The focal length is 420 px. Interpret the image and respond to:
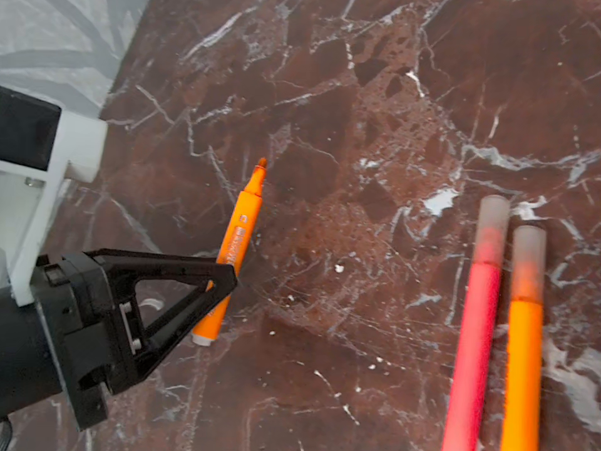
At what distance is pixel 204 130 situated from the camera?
452 mm

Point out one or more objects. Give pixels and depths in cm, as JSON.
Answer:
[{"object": "translucent pen cap", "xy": [492, 227], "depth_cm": 20.6}]

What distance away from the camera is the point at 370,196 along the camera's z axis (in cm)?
28.1

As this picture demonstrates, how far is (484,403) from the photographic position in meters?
0.191

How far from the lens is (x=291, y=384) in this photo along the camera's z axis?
0.273m

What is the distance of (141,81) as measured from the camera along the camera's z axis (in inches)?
23.46

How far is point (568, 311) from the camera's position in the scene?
0.178 metres

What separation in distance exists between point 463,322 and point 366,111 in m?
0.170

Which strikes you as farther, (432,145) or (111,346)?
(432,145)

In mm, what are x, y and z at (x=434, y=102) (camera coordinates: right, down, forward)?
(90, -77, 272)

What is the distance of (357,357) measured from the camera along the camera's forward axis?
24.7 cm

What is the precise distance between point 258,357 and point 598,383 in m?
0.208

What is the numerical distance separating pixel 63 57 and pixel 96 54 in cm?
4.5

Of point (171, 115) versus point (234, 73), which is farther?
point (171, 115)

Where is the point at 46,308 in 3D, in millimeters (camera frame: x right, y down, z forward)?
(-105, 33, 204)

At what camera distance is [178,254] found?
407 millimetres

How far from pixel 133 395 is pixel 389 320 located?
9.56 inches

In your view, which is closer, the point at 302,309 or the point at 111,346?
the point at 111,346
